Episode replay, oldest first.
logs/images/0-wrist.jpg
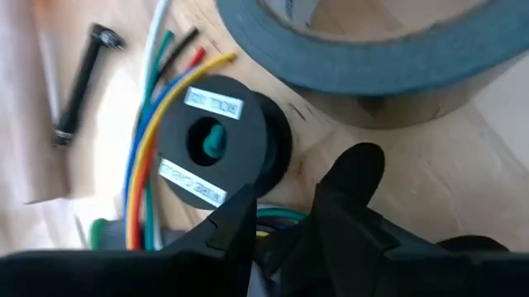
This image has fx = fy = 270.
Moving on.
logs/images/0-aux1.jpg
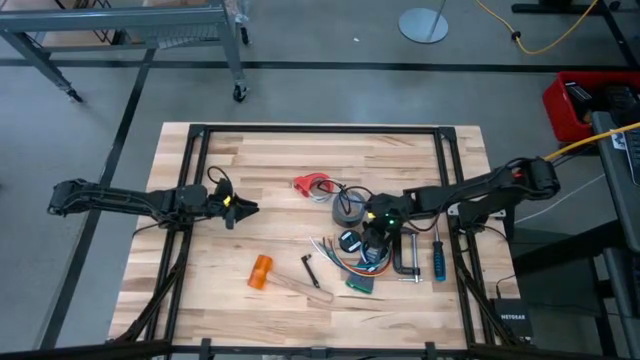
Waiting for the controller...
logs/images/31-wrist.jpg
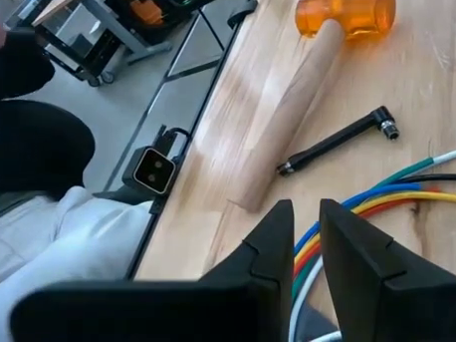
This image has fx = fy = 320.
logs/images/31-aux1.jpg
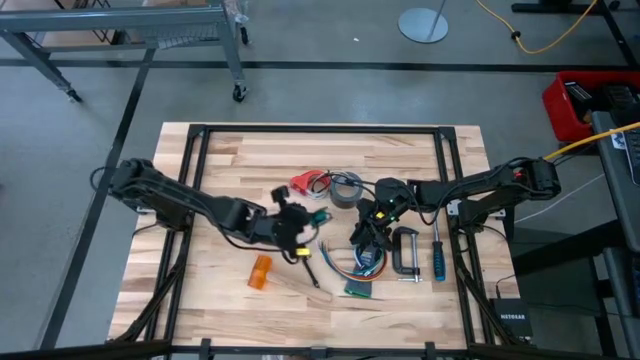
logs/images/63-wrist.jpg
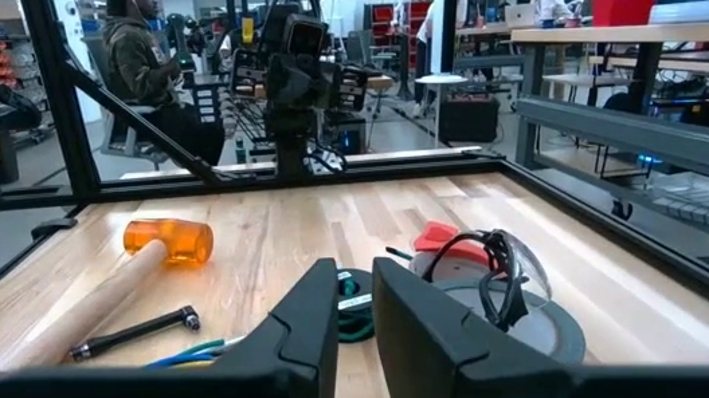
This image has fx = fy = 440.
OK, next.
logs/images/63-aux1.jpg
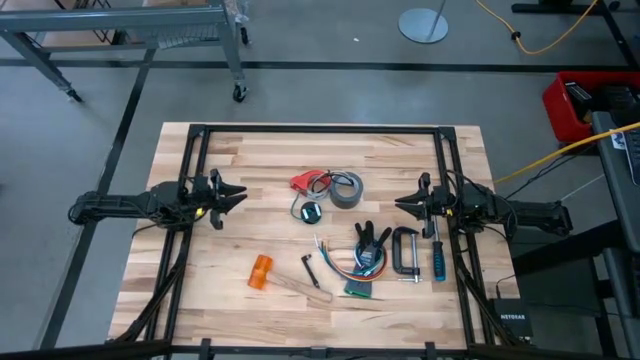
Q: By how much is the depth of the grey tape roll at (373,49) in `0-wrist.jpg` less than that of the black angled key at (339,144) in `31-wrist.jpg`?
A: 21.7cm
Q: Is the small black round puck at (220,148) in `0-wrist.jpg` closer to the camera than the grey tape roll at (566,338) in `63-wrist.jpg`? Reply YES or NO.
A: YES
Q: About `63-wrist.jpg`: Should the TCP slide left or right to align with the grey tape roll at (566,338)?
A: right
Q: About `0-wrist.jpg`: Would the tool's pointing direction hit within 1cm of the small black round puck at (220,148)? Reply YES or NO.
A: NO
